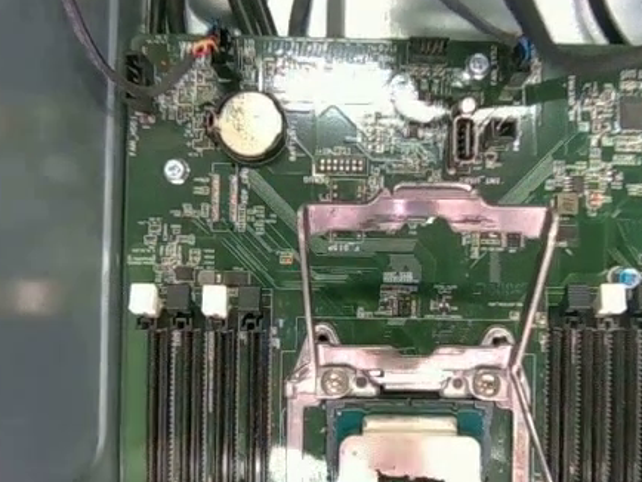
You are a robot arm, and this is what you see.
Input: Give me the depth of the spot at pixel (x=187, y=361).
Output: about 18.6 cm
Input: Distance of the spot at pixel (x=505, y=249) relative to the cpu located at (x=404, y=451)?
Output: about 7.1 cm
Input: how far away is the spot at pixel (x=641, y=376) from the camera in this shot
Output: about 17.3 cm
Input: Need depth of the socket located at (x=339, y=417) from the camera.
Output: about 17.8 cm
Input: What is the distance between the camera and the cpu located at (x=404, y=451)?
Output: about 17.4 cm
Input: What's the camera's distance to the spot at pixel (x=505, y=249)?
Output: about 18.5 cm
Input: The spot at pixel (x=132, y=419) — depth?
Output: about 18.7 cm
